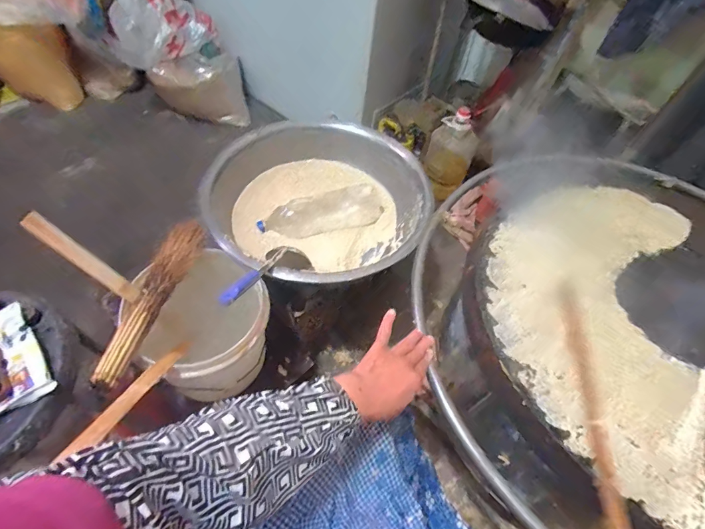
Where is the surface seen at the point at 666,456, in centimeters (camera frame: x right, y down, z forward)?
(38.4, 23.6, 45.8)

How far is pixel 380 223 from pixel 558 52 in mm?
740

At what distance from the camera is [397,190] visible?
1027 millimetres

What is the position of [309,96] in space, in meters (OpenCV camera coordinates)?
(-0.217, -0.852, 1.895)

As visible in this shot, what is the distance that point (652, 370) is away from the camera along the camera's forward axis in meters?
0.526

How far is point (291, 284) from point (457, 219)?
0.395m

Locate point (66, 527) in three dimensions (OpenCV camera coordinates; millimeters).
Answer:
(-159, 146, 208)

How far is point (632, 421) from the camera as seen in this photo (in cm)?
48.3

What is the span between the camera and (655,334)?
0.562 m

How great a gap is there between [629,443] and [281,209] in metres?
0.793

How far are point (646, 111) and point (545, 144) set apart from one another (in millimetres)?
269

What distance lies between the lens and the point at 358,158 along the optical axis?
105.0cm

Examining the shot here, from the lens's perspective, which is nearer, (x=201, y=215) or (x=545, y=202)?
(x=545, y=202)

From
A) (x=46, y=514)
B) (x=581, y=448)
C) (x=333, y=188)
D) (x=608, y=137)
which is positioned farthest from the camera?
(x=608, y=137)

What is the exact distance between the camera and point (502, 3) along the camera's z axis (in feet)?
3.650

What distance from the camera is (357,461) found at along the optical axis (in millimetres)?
478

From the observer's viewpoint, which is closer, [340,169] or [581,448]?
[581,448]

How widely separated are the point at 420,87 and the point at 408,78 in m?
0.062

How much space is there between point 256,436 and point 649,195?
33.57 inches

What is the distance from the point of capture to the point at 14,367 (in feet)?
1.684

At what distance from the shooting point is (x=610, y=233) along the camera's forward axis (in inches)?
26.23

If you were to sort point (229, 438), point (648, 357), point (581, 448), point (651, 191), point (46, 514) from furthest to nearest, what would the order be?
point (651, 191) > point (648, 357) > point (581, 448) > point (229, 438) > point (46, 514)
